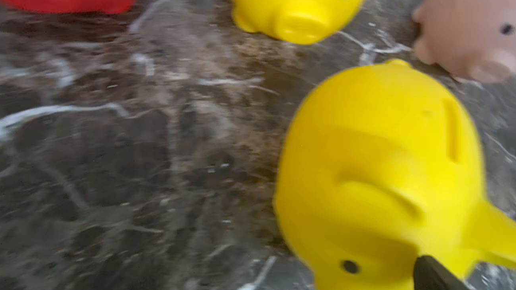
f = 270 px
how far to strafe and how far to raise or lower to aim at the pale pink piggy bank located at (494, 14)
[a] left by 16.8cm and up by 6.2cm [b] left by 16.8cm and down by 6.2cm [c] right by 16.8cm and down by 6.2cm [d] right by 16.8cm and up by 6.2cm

d

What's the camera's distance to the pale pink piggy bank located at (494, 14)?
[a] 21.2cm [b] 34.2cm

a

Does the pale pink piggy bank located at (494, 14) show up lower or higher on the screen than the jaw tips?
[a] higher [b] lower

a

